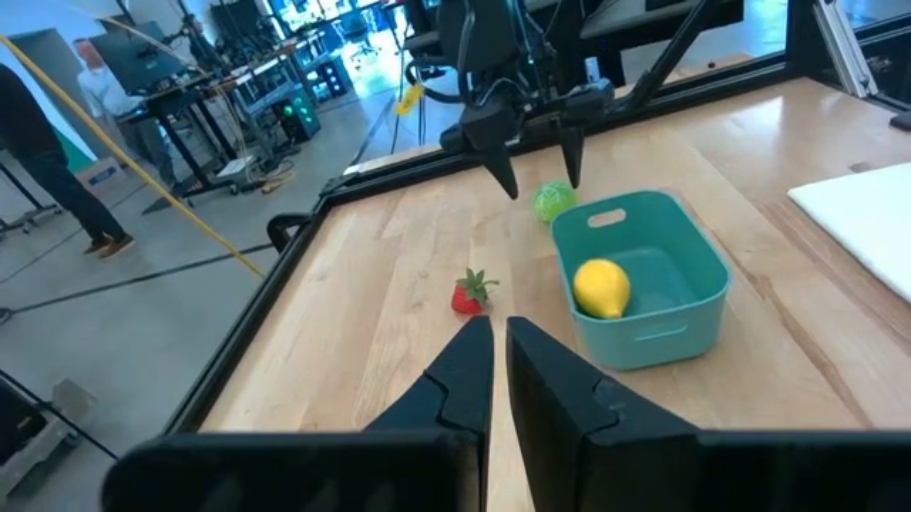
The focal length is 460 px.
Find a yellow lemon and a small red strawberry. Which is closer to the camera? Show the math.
Yellow lemon: pixel (599, 282), depth ~ 35.1 cm
Small red strawberry: pixel (470, 293), depth ~ 41.5 cm
Depths: 35.1 < 41.5
Closer: yellow lemon
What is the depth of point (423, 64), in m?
1.136
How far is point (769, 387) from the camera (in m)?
0.279
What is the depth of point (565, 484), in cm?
6.7
